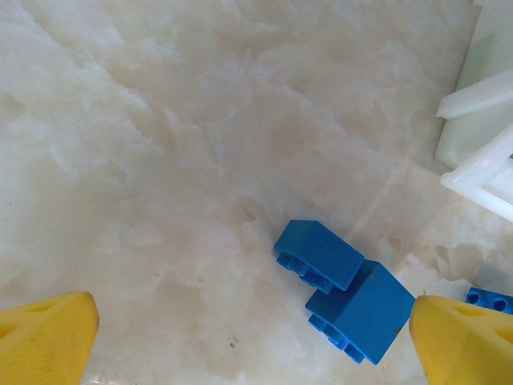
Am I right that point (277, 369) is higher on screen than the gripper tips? No.
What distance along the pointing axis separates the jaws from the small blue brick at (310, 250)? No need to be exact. About 5 centimetres.
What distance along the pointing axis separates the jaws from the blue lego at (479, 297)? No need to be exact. About 8 centimetres.
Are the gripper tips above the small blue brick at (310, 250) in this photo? No.
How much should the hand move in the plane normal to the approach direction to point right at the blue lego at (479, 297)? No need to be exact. 14 centimetres to the right, 7 centimetres down.
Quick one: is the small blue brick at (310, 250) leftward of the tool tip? No.
